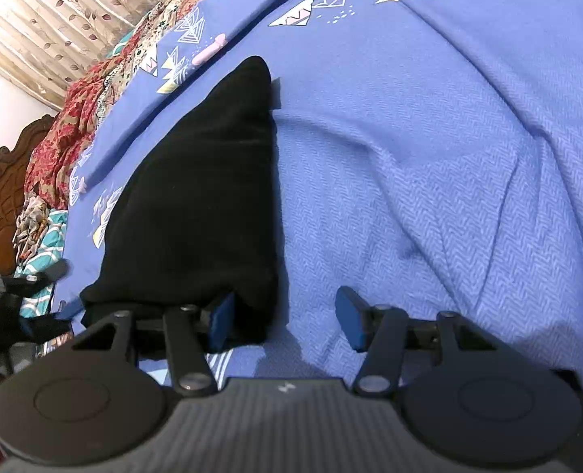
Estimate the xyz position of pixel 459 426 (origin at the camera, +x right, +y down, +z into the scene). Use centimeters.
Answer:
(3.0, 3.4, 4.0)

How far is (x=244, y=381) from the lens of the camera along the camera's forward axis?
6.0 cm

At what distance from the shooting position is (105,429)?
3.8 centimetres

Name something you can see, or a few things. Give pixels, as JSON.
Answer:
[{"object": "bed", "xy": [433, 174]}]

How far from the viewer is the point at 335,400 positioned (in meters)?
0.052

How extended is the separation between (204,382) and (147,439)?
0.021 meters

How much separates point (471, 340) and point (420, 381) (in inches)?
1.23

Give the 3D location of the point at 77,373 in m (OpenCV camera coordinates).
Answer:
(-0.048, 0.031, 0.050)

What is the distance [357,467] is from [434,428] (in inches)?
0.63

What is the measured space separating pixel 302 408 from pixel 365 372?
19mm

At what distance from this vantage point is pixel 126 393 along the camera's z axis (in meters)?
0.048

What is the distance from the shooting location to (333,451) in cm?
3.9

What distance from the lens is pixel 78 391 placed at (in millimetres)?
45

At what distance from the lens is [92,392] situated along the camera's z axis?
0.046 m

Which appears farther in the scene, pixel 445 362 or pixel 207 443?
pixel 445 362

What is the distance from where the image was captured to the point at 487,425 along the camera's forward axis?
3.9 cm

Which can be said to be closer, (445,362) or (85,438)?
(85,438)
